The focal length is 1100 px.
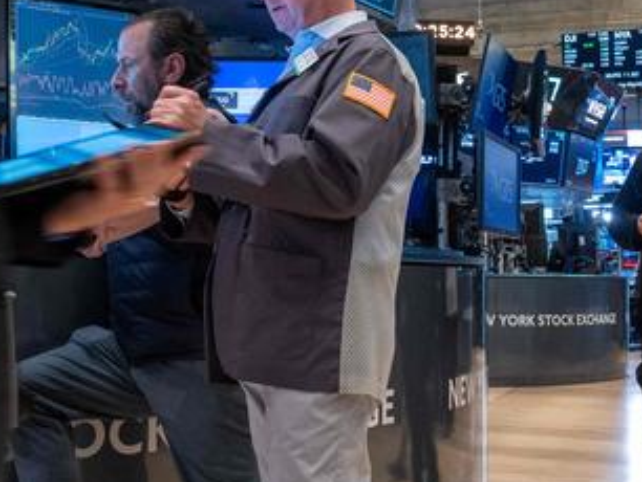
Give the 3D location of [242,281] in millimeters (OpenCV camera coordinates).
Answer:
(-146, 76, 2033)

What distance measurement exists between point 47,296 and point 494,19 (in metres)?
15.9

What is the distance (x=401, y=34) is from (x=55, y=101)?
2.13m

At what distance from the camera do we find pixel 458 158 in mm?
5974

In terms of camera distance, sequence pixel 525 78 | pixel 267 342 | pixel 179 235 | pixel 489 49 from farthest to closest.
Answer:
1. pixel 525 78
2. pixel 489 49
3. pixel 179 235
4. pixel 267 342

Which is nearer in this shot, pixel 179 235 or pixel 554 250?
pixel 179 235

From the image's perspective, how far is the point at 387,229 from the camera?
6.67 ft

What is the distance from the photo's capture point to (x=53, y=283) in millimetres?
2637

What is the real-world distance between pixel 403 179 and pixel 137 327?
2.59 feet

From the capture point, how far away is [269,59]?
16.0 ft

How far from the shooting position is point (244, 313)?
2003 mm

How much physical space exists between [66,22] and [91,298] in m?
1.35

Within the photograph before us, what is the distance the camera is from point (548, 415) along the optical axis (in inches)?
328

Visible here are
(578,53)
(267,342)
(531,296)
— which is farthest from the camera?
(578,53)

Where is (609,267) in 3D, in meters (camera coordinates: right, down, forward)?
(3.77, 0.34, 14.92)

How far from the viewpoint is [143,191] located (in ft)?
3.98

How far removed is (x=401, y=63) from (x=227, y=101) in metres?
2.75

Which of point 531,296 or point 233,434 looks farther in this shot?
point 531,296

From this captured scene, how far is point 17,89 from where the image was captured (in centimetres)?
357

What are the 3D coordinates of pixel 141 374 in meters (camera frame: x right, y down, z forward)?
(-0.42, 0.31, 2.54)

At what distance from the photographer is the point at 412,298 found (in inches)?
139

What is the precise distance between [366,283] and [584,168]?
13.2 metres

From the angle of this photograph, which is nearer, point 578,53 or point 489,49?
point 489,49
